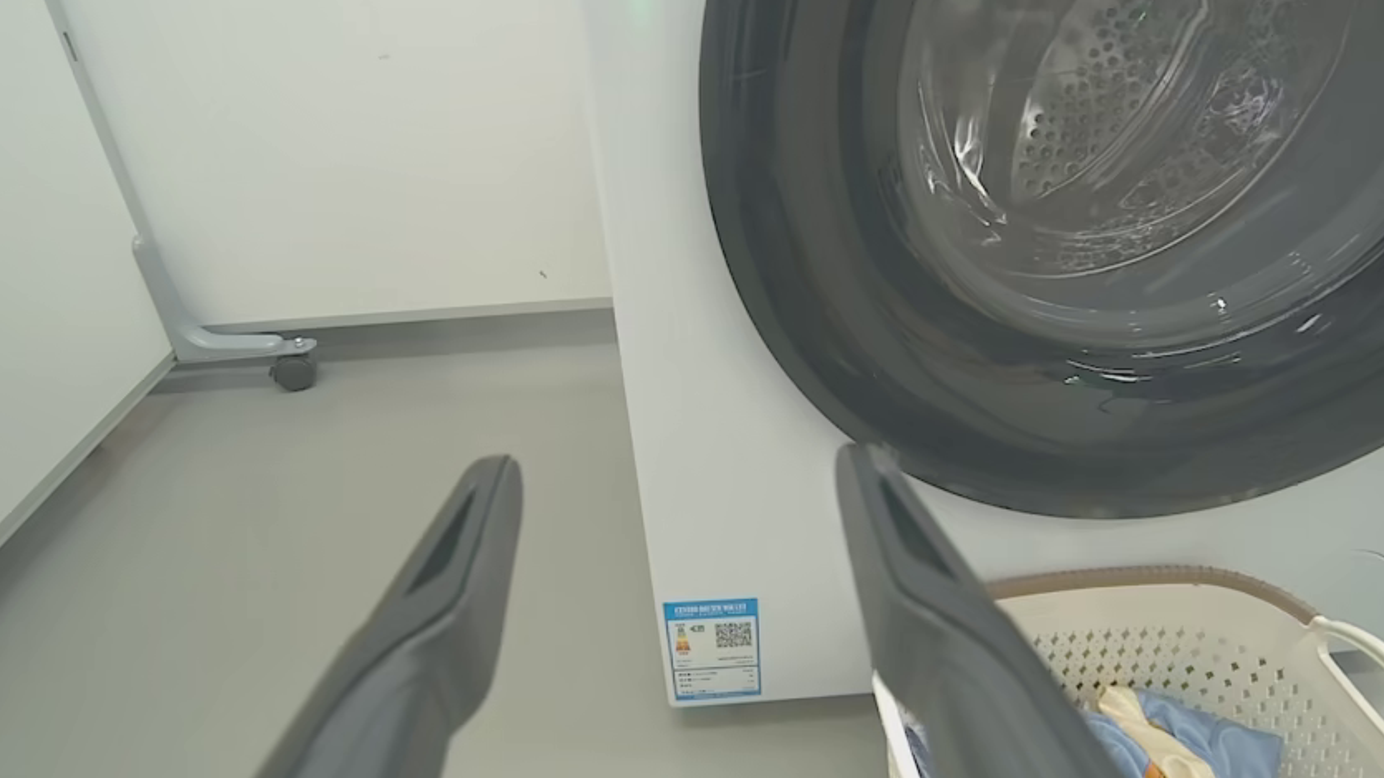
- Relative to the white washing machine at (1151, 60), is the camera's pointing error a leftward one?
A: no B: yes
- B
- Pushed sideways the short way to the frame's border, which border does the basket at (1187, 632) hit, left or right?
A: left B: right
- B
